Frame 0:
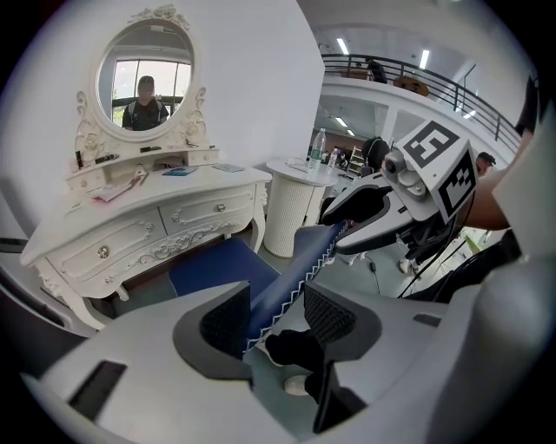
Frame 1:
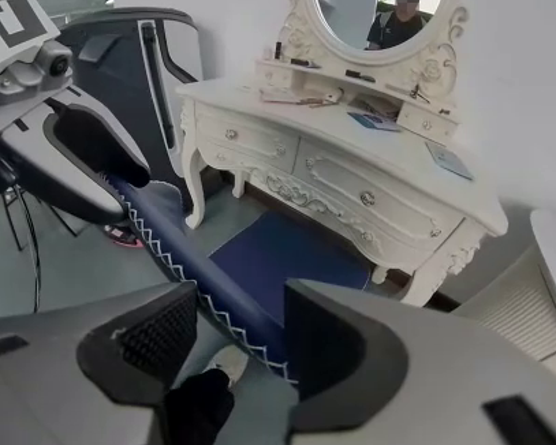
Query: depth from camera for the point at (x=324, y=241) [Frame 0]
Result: 15.6 centimeters
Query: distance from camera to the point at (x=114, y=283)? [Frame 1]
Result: 78.8 centimeters
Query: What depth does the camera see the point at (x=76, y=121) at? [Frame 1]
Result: 10.5 centimeters
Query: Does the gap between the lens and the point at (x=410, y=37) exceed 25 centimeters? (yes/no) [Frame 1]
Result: Yes
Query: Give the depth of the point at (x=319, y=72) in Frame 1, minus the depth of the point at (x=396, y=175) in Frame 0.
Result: 45.4 centimeters
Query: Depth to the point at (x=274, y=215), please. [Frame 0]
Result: 101.6 centimeters
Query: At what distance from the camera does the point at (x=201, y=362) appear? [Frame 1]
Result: 72.3 centimeters
